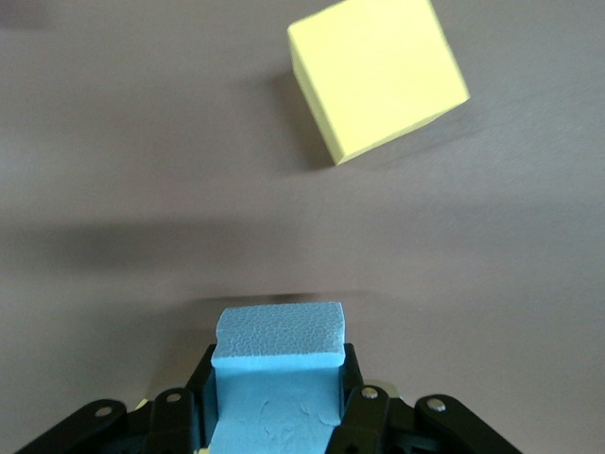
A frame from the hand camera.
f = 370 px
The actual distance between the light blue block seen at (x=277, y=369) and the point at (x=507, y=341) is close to 17.1 cm.
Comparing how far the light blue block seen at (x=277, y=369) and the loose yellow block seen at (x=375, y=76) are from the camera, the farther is the loose yellow block.
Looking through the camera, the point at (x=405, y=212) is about 22.5 cm away.
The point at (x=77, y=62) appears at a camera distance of 21.9 cm.
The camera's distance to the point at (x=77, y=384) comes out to 24.1 cm.
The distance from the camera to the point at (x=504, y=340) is 23.2 cm.
